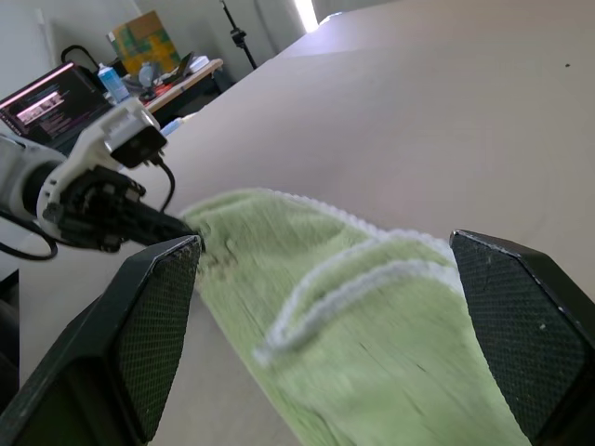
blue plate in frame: no
pixel of the towel: (x=373, y=371)
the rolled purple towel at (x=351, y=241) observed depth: not in the image
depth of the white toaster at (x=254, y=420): no white toaster visible
